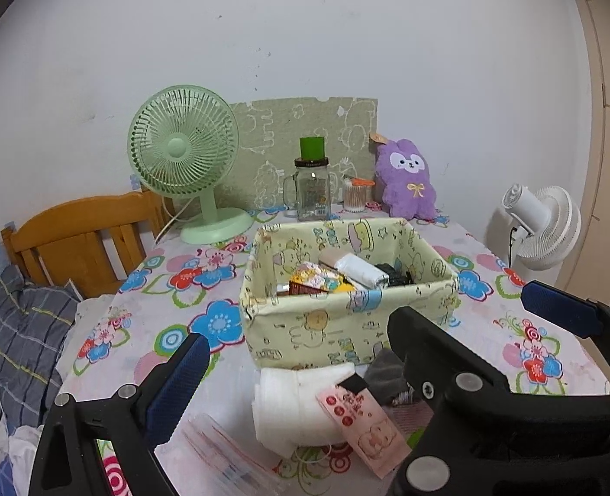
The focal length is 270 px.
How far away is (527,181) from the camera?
0.695 metres

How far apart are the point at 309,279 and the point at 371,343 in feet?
0.321

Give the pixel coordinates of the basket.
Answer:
[347,326]

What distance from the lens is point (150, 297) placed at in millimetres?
368

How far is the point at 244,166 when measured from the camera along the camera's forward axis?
64.3cm

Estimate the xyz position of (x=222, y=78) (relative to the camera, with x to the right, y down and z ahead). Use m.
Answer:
(-0.204, -0.414, 0.533)

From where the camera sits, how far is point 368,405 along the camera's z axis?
0.182 meters

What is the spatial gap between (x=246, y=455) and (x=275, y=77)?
2.277 feet

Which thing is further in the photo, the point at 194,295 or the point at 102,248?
the point at 102,248

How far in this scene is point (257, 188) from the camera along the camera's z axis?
0.674 m

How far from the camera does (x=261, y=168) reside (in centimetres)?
65.1

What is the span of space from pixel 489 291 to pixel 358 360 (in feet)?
0.816

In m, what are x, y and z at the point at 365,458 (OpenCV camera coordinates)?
(0.044, 0.157, 0.151)

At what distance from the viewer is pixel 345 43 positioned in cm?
50.8

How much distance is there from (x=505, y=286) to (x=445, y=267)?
0.718ft

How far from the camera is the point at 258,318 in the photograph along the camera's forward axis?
0.199 metres

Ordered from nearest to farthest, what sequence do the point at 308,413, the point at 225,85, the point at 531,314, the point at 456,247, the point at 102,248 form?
1. the point at 308,413
2. the point at 531,314
3. the point at 456,247
4. the point at 225,85
5. the point at 102,248

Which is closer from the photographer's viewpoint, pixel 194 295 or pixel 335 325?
pixel 335 325
